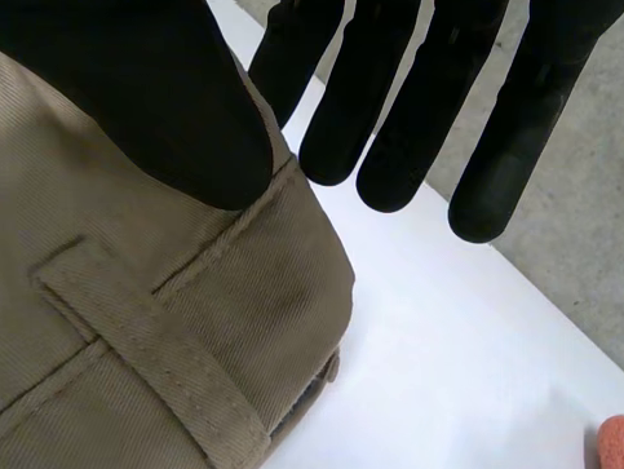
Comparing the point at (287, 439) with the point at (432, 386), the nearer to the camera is the point at (287, 439).
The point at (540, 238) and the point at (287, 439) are 0.472 m apart.
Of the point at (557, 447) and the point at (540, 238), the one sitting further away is the point at (540, 238).
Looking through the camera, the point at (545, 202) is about 0.563 m away.
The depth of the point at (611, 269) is 0.548 m.
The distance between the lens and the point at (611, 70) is 0.508 m.
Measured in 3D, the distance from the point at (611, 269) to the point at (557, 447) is 0.299 m.
